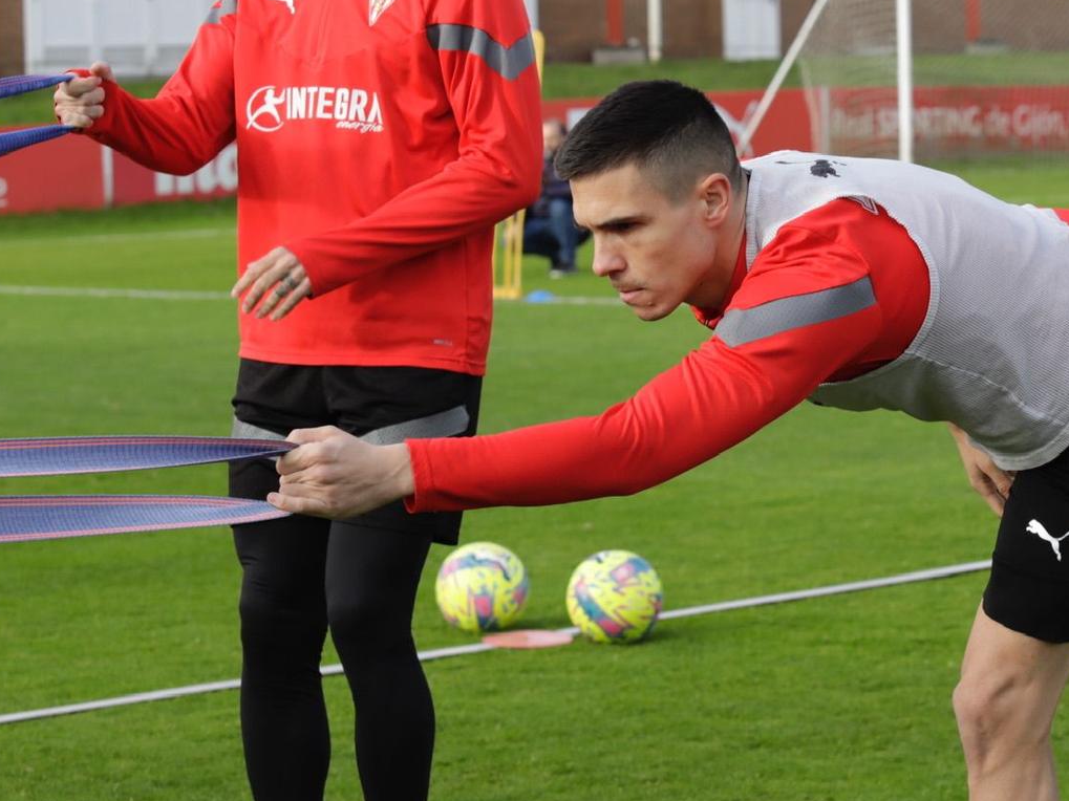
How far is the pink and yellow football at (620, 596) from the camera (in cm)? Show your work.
Endpoints: (565, 596), (664, 596)
True size ≈ 29.4 cm
Size in the image = 664 - 565 = 99 px
Focal length ≈ 2500 px
Distance = focal length × true size / size in the image = 2500 × 29.4 / 99 = 742.4 cm
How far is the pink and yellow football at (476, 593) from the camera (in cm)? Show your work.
Endpoints: (434, 587), (529, 587)
True size ≈ 29.2 cm
Size in the image = 529 - 434 = 95 px
Distance = focal length × true size / size in the image = 2500 × 29.2 / 95 = 768.4 cm
